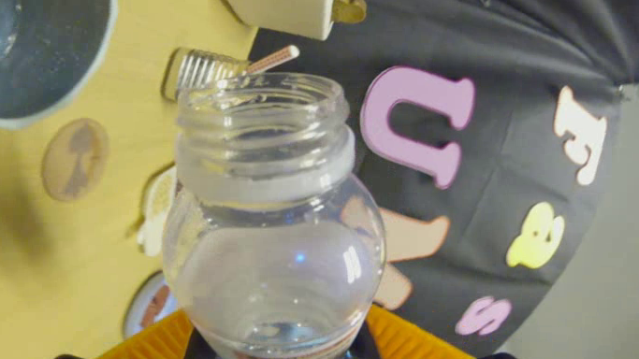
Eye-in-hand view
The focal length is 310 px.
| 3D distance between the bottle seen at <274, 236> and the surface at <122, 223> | 0.351 meters. |
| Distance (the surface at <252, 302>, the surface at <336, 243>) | 0.029 meters. |
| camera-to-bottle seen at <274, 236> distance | 0.073 meters. |
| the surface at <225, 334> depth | 0.075 meters. |
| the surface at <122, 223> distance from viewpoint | 0.326 meters. |
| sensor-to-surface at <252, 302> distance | 0.073 meters. |
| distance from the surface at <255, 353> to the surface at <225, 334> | 0.013 meters. |
